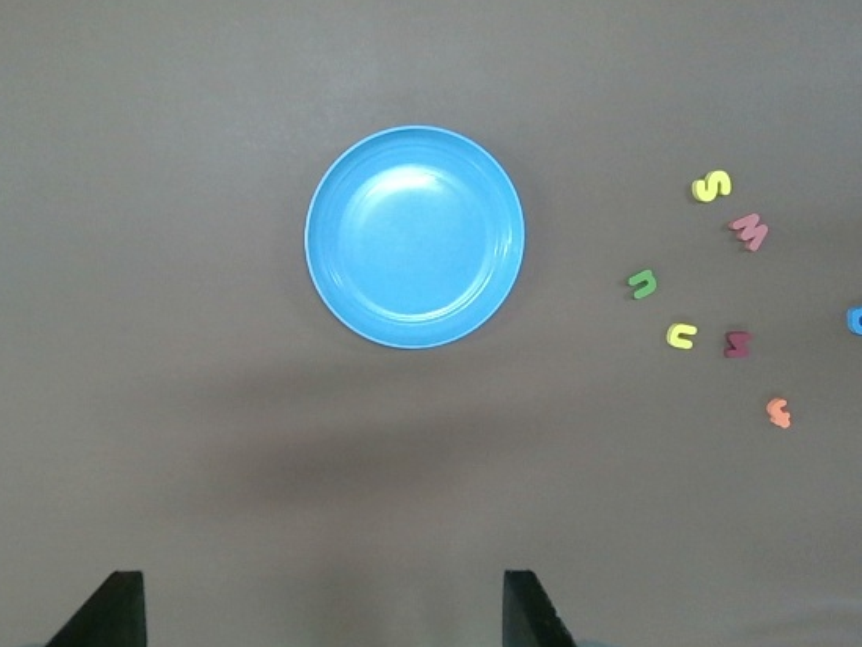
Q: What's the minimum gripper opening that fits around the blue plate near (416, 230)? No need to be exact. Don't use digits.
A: One hundred ninety-six millimetres.
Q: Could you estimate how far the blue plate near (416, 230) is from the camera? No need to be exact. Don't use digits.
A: Five hundred sixty-one millimetres.
